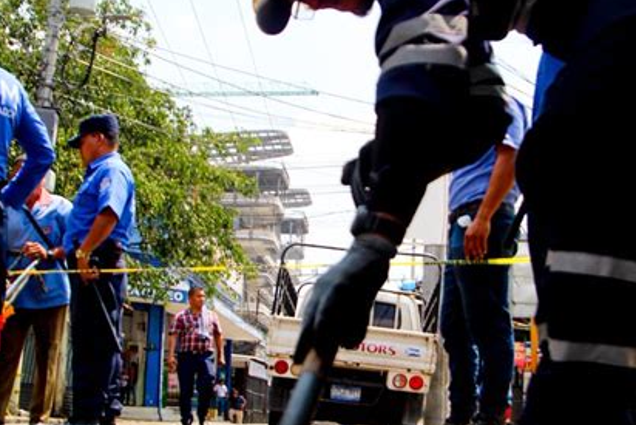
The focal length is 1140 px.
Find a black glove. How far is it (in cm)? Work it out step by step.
Pixel: (345, 299)
Endpoints: (297, 363), (382, 237)
Span in pixels = √((382 - 297)² + (363 - 237)²) = 152 px
Physical span ≈ 23.6 cm
Distance = focal length · physical span / span in pixels = 1140 · 23.6 / 152 = 177.0 cm
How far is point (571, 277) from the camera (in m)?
1.804
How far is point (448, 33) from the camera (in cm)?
174.6
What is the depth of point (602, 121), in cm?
179.9
